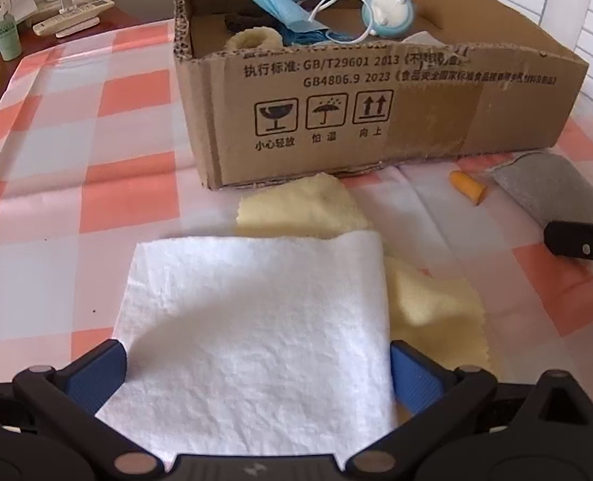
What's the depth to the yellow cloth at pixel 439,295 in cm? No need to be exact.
16
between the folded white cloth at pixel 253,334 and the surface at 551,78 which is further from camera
surface at 551,78
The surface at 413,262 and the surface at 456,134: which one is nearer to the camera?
surface at 413,262
